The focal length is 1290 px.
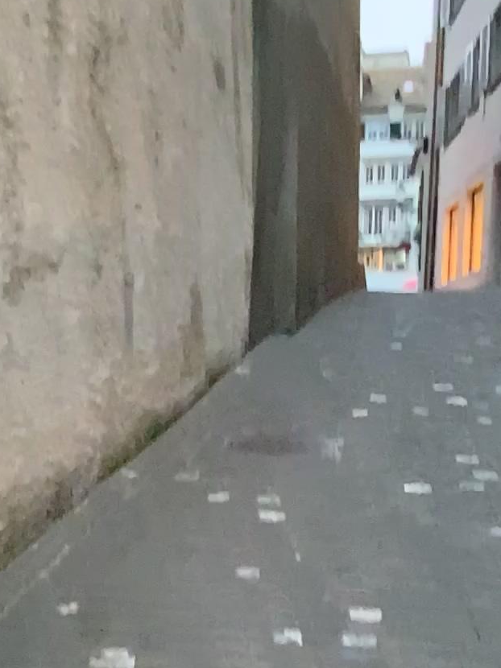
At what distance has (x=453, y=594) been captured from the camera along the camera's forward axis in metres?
3.53

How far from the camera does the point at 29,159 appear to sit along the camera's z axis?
401 centimetres

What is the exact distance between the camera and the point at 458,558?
384 centimetres

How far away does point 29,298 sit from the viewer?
4011mm

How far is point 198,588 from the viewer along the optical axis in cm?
347

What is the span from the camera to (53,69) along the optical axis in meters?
4.30

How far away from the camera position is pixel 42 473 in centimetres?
411

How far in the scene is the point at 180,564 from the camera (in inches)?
144
